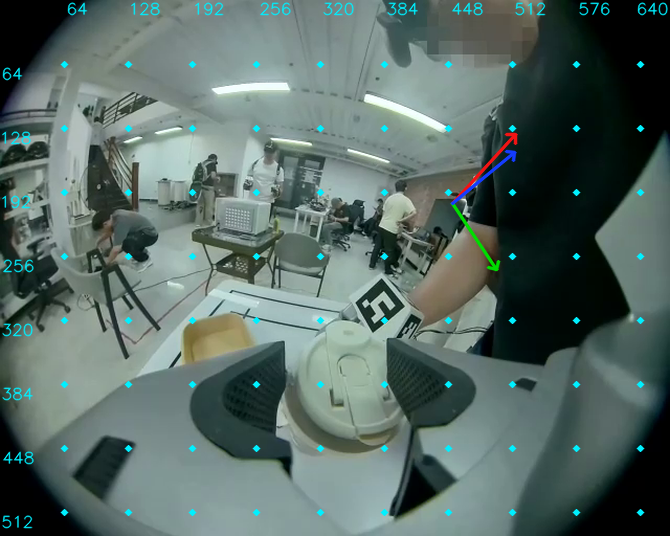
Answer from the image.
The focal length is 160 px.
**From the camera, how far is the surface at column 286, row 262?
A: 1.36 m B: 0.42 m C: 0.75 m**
A

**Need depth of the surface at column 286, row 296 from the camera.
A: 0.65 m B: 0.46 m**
B

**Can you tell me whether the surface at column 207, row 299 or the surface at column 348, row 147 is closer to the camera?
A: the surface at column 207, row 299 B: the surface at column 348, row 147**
A

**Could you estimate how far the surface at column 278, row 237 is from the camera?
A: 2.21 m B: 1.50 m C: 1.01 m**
B

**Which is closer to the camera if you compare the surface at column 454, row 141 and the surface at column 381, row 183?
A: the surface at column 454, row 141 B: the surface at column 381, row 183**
A

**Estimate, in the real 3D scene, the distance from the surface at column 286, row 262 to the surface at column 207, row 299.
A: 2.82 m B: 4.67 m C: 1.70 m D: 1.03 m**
D

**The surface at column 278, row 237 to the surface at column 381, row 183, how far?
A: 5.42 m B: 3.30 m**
A

